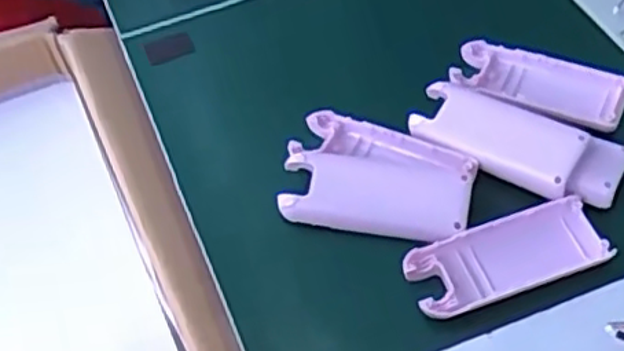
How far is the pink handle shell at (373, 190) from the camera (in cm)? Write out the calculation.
Opposite edges: (278, 195), (467, 222)
Physical size ~ 10.7 cm
Apparent size = sqrt((467 - 278)**2 + (222 - 195)**2) = 191 px
Focal length ~ 800 px
Depth = focal length * physical size / apparent size = 800 * 10.7 / 191 = 44.8 cm
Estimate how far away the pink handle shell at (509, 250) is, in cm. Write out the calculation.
Opposite edges: (419, 307), (608, 240)
Physical size ~ 10.5 cm
Apparent size = sqrt((608 - 419)**2 + (307 - 240)**2) = 201 px
Depth = focal length * physical size / apparent size = 800 * 10.5 / 201 = 41.8 cm
